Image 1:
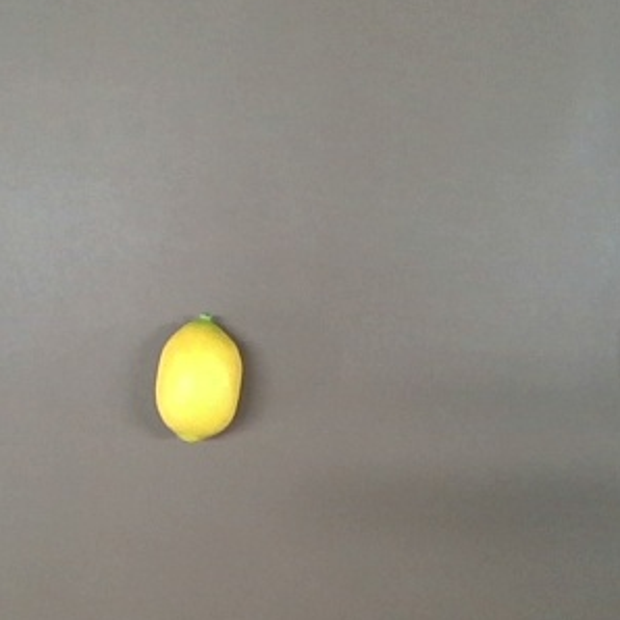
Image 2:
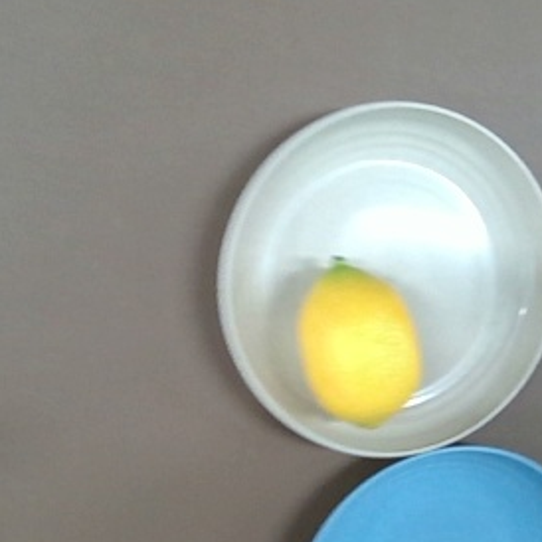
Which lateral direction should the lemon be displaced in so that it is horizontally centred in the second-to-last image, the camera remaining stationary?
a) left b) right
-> b)
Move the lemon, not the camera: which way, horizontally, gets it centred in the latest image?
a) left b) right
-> a)
